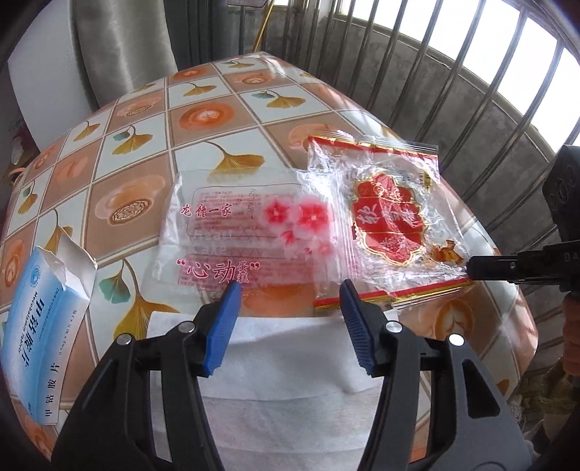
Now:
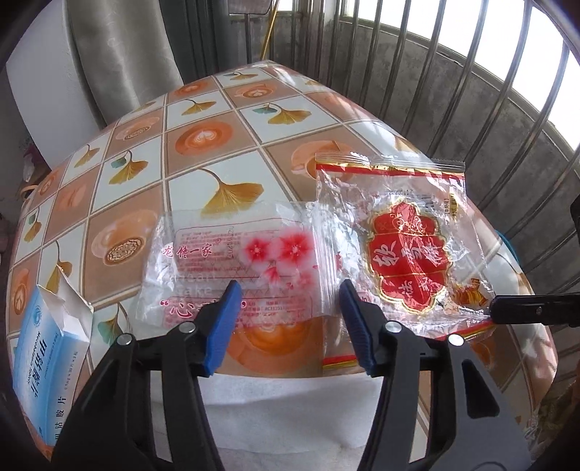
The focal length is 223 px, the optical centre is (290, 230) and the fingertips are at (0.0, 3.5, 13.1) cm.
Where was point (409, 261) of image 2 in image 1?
[389, 221]
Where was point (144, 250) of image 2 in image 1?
[151, 209]
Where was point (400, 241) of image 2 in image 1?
[380, 204]
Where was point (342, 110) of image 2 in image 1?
[332, 100]
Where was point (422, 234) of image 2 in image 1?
[400, 201]
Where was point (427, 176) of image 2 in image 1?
[404, 155]
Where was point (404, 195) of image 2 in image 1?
[384, 168]
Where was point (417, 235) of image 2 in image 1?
[395, 201]
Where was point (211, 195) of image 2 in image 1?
[217, 163]
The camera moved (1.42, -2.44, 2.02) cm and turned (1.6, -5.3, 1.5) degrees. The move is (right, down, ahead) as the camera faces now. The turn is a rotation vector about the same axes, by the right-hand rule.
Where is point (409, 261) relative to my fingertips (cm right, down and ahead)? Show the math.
Match in image 1: (389, 221)
Lens distortion: too large to triangulate
Depth ≈ 13.4 cm
Right of the camera ≈ 8.0 cm
Down from the camera ≈ 2.1 cm
Offset = (right, down, depth) - fingertips = (8.0, 2.1, 13.4) - (0.0, 3.5, 13.1) = (8.0, -1.4, 0.3) cm
Is that point where the fingertips would close? no
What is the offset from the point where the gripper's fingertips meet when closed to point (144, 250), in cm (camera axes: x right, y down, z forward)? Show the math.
Match in image 1: (151, 209)
Lens distortion: too large to triangulate
Depth ≈ 14.1 cm
Right of the camera ≈ -11.1 cm
Down from the camera ≈ 1.5 cm
Offset = (right, down, depth) - fingertips = (-11.1, 1.5, 14.1) - (0.0, 3.5, 13.1) = (-11.1, -2.0, 1.0) cm
Is that point where the fingertips would close? no
